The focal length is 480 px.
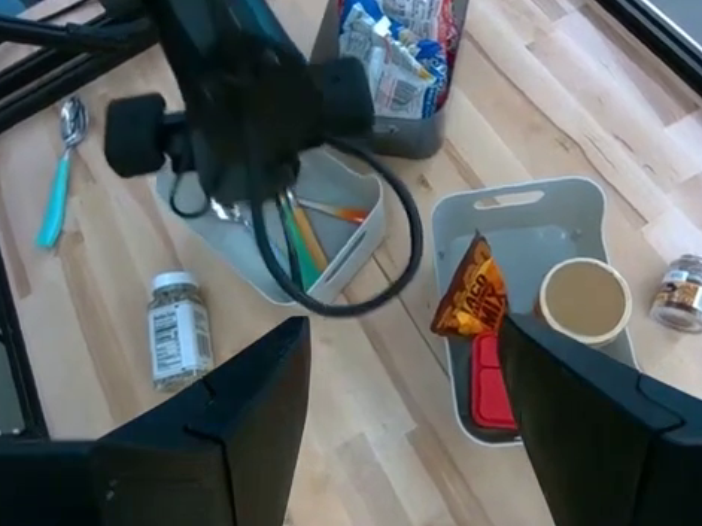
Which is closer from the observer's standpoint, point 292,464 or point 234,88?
point 292,464

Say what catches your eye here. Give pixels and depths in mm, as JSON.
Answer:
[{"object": "small jar", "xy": [683, 289], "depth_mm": 374}, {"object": "orange snack bag", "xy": [474, 292], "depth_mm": 373}, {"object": "red packet", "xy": [492, 389], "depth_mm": 336}, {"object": "paper cup", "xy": [585, 297], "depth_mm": 318}]

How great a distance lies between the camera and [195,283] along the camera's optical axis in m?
0.477

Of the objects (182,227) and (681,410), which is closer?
(681,410)

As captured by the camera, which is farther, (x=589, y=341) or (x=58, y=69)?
(x=58, y=69)

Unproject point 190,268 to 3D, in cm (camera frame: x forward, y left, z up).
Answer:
(51.2, 16.8, -0.6)

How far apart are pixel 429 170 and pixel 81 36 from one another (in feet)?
1.462

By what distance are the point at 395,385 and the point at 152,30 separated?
20.88 inches

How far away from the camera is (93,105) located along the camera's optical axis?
621 millimetres

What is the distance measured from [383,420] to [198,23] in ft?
1.110

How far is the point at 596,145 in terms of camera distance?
0.468m

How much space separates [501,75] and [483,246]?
260 mm

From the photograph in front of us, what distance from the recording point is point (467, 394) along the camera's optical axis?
0.360 m

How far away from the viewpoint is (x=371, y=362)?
0.444m

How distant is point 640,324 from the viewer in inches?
16.07

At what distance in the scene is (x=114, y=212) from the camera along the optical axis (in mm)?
557

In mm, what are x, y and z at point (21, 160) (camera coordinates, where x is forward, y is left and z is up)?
(612, 410, 128)

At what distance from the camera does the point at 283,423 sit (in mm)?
83
